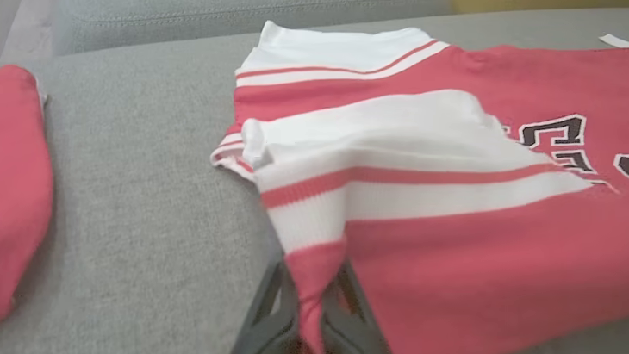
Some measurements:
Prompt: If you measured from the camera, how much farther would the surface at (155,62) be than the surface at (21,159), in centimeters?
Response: 11.8cm

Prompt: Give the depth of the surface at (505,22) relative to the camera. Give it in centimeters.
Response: 42.9cm

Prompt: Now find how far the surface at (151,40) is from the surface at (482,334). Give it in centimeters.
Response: 49.9cm

